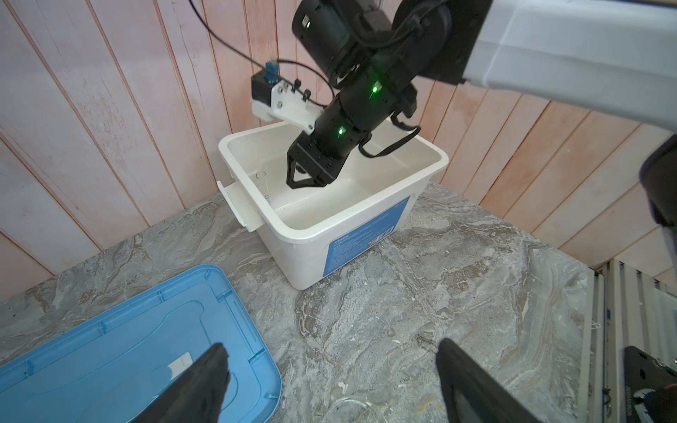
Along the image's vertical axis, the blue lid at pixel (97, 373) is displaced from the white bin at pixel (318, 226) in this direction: down.
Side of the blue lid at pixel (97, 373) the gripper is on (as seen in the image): right
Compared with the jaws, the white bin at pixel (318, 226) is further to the left in the image.
